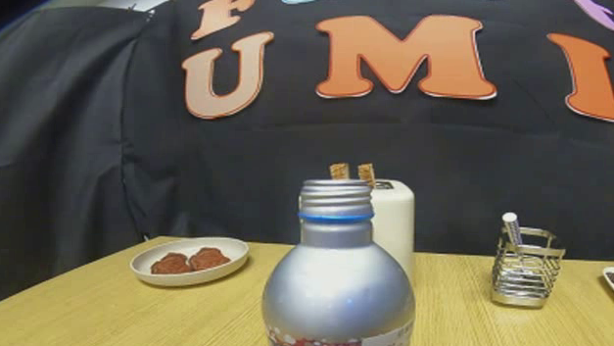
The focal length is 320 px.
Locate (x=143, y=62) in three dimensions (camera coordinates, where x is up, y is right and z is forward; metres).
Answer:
(0.478, -0.556, 0.914)

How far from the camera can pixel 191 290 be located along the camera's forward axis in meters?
0.395

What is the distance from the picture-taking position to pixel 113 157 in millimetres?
903

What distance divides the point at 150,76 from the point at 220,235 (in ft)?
2.120

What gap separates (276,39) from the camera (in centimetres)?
72.2

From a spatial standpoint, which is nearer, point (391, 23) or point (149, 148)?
point (391, 23)

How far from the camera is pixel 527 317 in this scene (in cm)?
24.7

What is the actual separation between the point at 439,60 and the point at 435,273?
0.473 meters

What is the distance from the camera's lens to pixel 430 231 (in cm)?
58.1

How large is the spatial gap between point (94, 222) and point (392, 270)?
1.044 meters

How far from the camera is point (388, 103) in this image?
0.614 m

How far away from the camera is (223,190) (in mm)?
790

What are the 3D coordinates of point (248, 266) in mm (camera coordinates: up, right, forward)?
(-171, -99, 491)

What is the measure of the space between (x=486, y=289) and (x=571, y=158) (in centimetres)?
37.4

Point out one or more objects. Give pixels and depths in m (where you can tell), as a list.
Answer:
- wire holder (527, 269)
- white container (398, 222): 0.342 m
- silver metal bottle (338, 299): 0.098 m

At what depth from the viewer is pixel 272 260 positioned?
0.522 m

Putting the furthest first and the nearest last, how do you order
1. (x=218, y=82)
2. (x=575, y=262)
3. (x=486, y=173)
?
(x=218, y=82) → (x=486, y=173) → (x=575, y=262)

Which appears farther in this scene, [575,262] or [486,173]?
[486,173]
